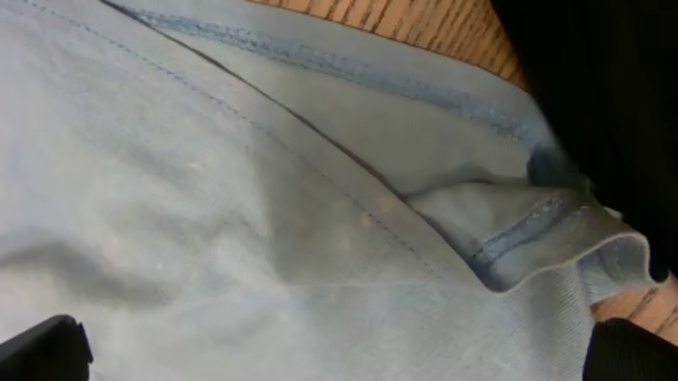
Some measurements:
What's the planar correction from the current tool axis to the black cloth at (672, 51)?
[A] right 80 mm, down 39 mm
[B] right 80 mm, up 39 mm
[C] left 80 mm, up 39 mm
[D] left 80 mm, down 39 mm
B
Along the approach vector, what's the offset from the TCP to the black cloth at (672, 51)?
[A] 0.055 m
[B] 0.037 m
A
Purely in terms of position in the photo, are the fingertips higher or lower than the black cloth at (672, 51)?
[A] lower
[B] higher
A
